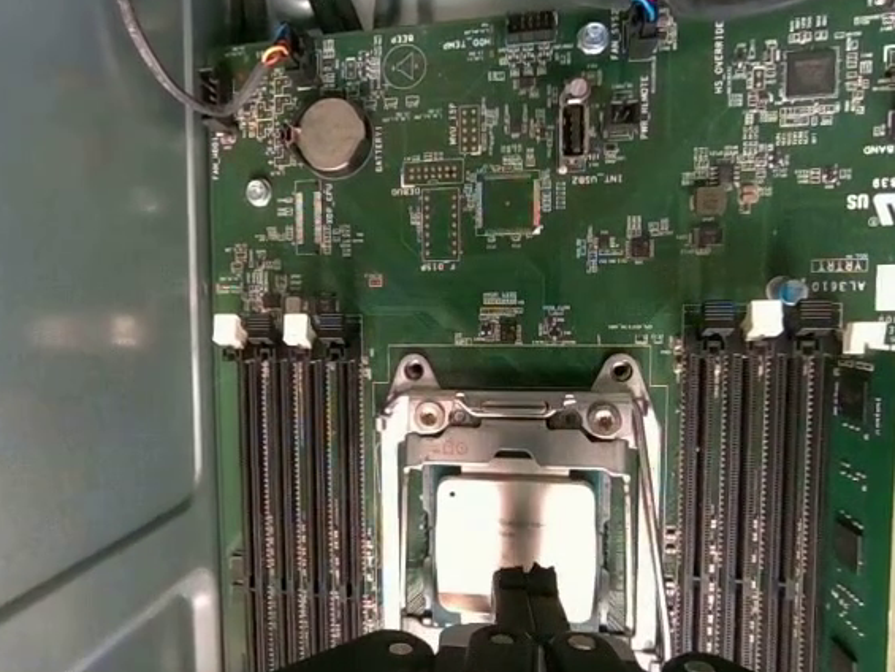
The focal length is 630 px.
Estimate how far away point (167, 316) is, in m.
0.172
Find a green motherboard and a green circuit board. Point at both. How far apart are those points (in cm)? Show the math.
Green motherboard: at (548, 206), depth ~ 16.7 cm
Green circuit board: at (495, 249), depth ~ 17.1 cm
Offset in the image plane ~ 1.8 cm
Depth offset = 17.1 - 16.7 = 0.4 cm
Total distance = sqrt(offset in the image plane**2 + depth offset**2) = sqrt(1.8**2 + 0.4**2) = 1.8 cm
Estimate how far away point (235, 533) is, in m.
0.193
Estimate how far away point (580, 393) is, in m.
0.164
